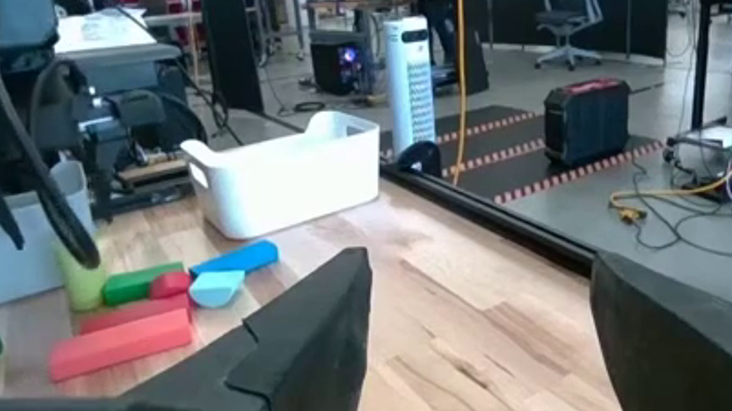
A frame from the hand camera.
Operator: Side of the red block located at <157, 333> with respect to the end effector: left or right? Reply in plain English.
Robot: To line up with the red block located at <157, 333>, the gripper must shift left.
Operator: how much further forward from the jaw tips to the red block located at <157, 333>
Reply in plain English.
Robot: In the gripper's forward direction, the gap from the tips to the red block located at <157, 333> measures 10.2 in.
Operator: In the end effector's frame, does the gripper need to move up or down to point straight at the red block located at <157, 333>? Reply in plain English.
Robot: In the gripper frame, the vertical direction toward the red block located at <157, 333> is down.
